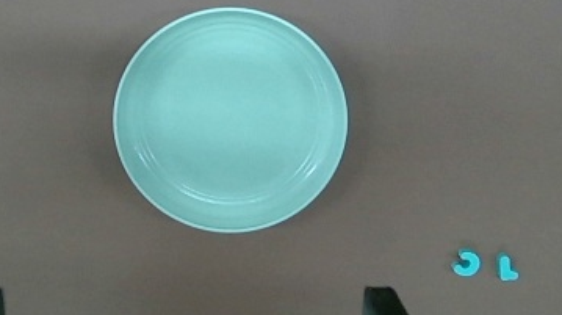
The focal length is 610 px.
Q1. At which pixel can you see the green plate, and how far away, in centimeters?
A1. (232, 141), 53.8 cm

